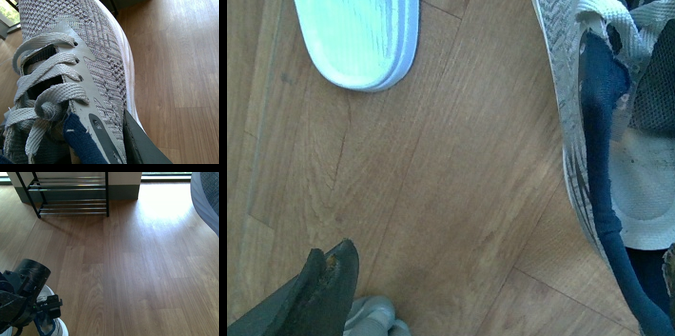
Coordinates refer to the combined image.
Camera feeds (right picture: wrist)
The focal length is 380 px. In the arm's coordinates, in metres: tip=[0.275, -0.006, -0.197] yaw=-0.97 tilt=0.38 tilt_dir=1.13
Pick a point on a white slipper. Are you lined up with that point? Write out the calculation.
White slipper: at (361, 6)
Spot straight below the gripper: (533, 158)
Offset right in the image ≈ -0.115 m
Offset up in the image ≈ 0.096 m
Image right, in the arm's axes = (cos(yaw), sin(yaw)) = (cos(-0.97), sin(-0.97)) = (0.565, -0.825)
Image up, in the arm's axes = (-sin(yaw), cos(yaw)) = (0.825, 0.565)
Move = offset right × image right + offset up × image up = -0.115 × (0.565, -0.825) + 0.096 × (0.825, 0.565) = (0.014, 0.149) m
Goal = tip + move = (0.275, -0.006) + (0.014, 0.149) = (0.289, 0.143) m
Length of the move = √(0.014² + 0.149²) = 0.150 m
Lined up (within 0.02 m)? 0.150 ≥ 0.02, so no
